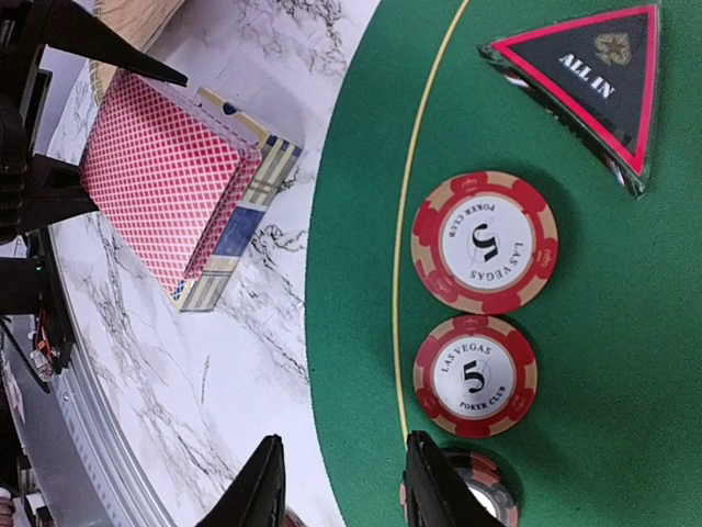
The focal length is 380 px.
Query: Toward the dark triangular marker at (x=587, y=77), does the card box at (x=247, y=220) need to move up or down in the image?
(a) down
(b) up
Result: b
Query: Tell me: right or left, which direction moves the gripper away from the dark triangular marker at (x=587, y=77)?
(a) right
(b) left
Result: b
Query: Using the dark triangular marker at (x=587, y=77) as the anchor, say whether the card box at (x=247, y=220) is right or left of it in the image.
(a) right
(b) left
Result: b
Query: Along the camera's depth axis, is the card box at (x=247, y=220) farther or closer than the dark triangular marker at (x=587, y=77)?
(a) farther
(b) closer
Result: a
